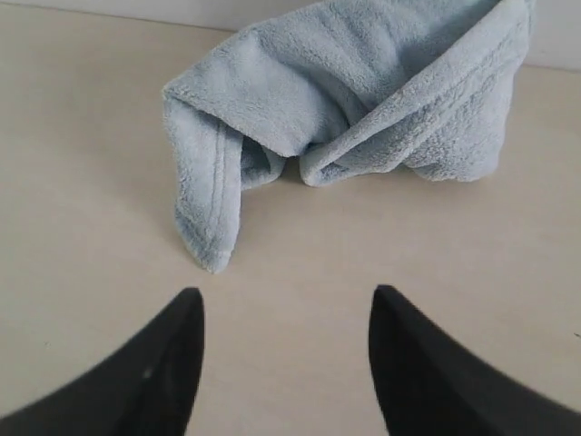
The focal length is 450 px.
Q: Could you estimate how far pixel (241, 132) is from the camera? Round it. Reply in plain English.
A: It's 32 cm away.
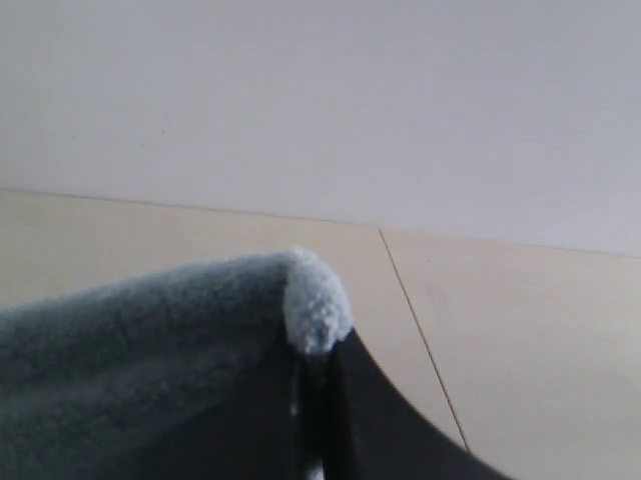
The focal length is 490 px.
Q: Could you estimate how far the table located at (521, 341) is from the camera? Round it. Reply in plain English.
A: It's 70 cm away.
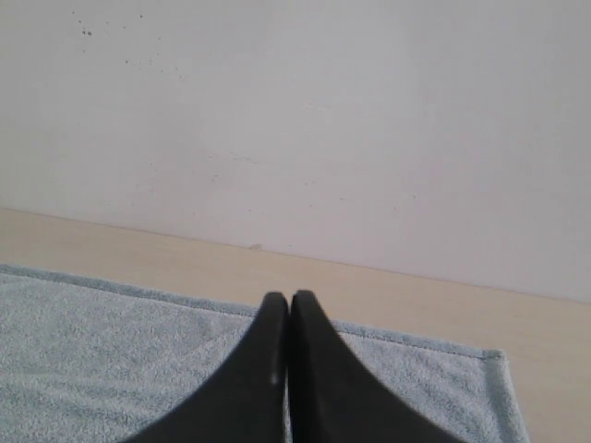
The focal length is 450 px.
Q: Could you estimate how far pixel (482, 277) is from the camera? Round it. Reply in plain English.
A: It's 66 cm away.
